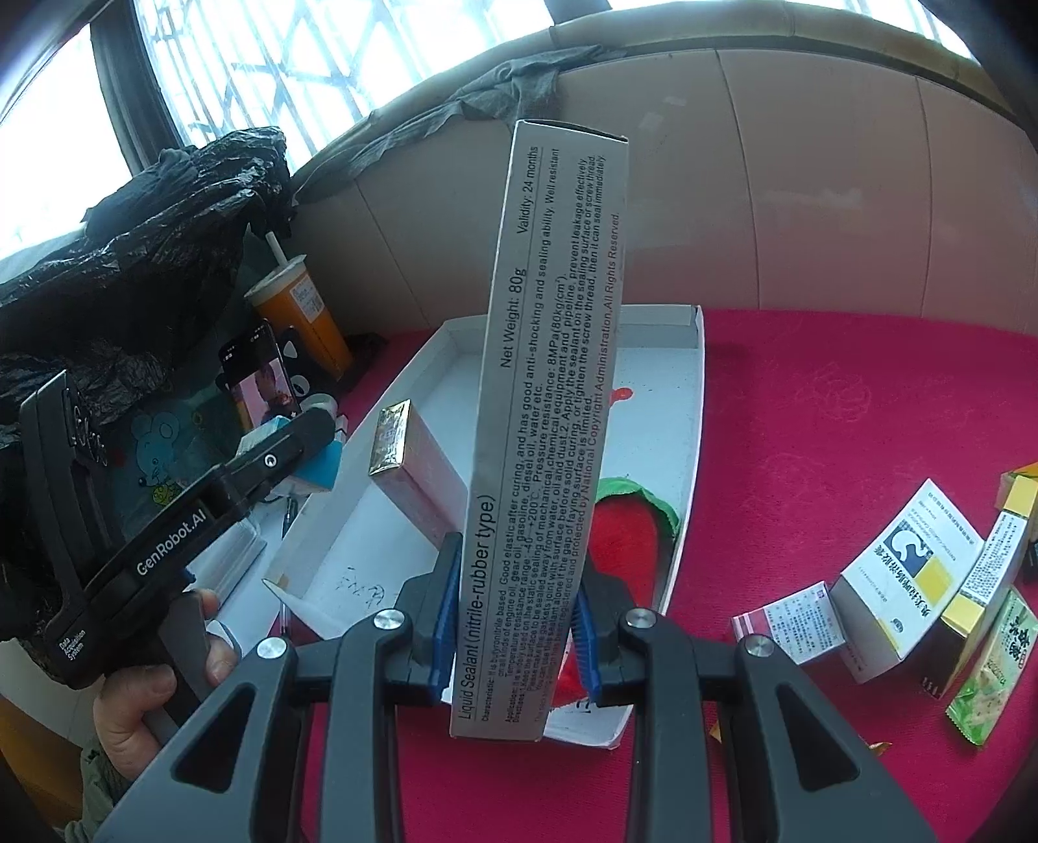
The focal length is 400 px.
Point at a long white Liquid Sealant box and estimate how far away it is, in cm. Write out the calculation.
Pixel: (549, 352)
Edges: (476, 426), (604, 441)
Size in pixels = √((604 − 476)² + (441 − 426)²) = 129 px
True size ≈ 2.7 cm
Depth = focal length × true size / size in pixels = 400 × 2.7 / 129 = 8.4 cm
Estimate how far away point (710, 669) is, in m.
0.066
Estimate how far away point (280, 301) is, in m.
0.376
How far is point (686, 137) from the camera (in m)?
0.236
